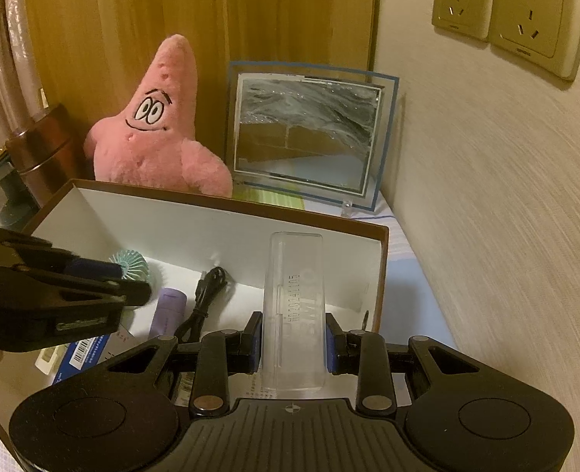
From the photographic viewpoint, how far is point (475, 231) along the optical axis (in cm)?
21.7

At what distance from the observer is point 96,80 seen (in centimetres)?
29.8

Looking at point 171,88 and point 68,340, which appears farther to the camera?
point 171,88

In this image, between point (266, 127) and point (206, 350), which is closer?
point (206, 350)

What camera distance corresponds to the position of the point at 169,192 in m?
0.226

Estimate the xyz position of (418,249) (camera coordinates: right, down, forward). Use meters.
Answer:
(0.154, 0.015, 0.323)

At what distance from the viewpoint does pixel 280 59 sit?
0.340 m

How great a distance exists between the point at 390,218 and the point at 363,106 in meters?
0.148

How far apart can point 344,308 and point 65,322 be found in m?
0.235

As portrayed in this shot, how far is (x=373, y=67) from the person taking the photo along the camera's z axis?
14.35 inches

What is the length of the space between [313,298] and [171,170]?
25.1cm

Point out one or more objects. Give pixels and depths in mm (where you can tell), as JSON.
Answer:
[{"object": "clear plastic case", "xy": [293, 312]}, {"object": "coiled black cable", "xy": [206, 292]}, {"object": "teal round fan", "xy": [131, 263], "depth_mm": 276}, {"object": "pink star plush", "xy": [158, 126], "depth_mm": 294}, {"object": "brown canister", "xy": [42, 149]}, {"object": "purple cylinder", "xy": [169, 312], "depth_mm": 247}]

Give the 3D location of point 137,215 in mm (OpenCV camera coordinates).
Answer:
(-154, -22, 263)

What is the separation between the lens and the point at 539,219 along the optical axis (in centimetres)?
14.2

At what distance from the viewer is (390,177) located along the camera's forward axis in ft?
1.258

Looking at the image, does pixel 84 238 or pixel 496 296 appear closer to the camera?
pixel 496 296

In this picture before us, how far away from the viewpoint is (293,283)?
126 mm

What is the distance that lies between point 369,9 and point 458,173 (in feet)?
0.875
